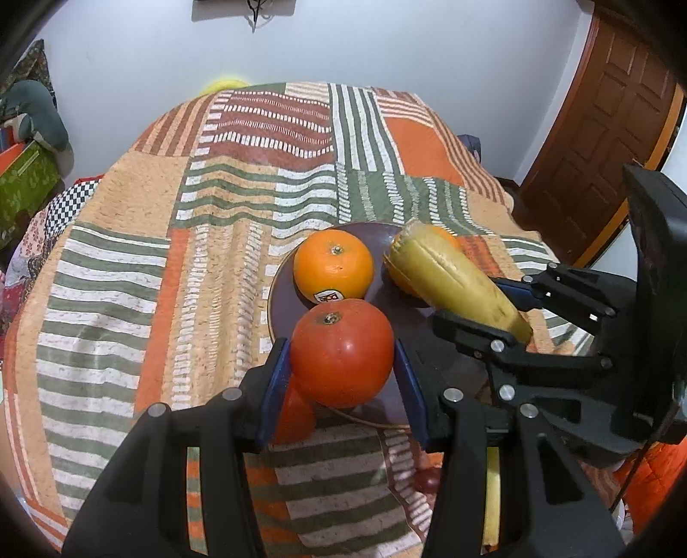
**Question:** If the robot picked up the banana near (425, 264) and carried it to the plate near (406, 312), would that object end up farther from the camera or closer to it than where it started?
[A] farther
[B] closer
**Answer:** [A] farther

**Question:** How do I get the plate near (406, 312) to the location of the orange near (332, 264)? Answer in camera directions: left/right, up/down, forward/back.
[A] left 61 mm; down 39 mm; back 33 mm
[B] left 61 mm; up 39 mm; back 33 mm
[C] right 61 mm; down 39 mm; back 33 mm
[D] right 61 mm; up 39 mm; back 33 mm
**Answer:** [B] left 61 mm; up 39 mm; back 33 mm

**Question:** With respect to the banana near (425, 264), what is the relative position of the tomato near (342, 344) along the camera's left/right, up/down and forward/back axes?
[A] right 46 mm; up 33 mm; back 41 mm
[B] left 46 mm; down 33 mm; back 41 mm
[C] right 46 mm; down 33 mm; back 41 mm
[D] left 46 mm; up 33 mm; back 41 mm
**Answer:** [B] left 46 mm; down 33 mm; back 41 mm

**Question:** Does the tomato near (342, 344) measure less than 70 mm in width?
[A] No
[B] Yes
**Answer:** [B] Yes

